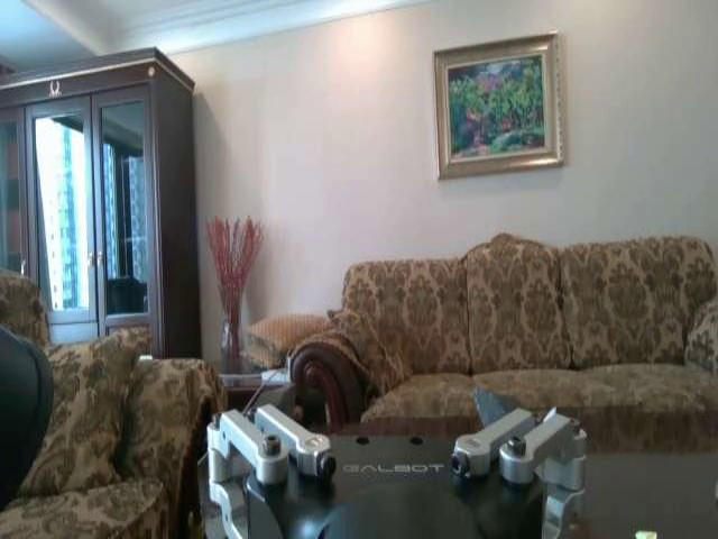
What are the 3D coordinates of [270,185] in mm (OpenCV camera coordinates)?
(-668, -488, 2625)

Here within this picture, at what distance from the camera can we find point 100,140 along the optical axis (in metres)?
2.381

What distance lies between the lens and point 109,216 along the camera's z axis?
2.387 m

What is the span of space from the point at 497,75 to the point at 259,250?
1.853 m

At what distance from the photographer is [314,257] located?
2.555 metres

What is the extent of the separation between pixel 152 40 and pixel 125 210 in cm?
110.2

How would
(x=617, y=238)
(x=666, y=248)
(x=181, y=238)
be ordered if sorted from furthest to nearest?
(x=181, y=238), (x=617, y=238), (x=666, y=248)

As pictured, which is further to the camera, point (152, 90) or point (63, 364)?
point (152, 90)

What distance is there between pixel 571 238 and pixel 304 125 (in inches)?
73.65

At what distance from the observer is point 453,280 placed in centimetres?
213.0

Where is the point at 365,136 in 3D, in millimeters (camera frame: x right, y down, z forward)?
(12, -725, 2521)

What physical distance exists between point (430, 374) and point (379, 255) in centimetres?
77.0

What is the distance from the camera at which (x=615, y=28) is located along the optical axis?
7.451 ft

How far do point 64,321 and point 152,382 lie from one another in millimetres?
1788

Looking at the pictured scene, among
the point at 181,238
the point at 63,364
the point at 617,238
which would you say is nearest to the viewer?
the point at 63,364

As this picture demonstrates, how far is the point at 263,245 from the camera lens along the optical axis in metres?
2.621

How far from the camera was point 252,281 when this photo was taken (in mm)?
2626

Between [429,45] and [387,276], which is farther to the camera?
[429,45]

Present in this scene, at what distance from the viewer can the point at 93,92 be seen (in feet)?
7.798

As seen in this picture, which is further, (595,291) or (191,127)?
(191,127)

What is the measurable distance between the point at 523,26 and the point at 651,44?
0.759m

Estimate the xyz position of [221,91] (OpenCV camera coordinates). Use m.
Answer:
(-1.060, -1.032, 2.701)

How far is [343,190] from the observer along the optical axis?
253.7 cm
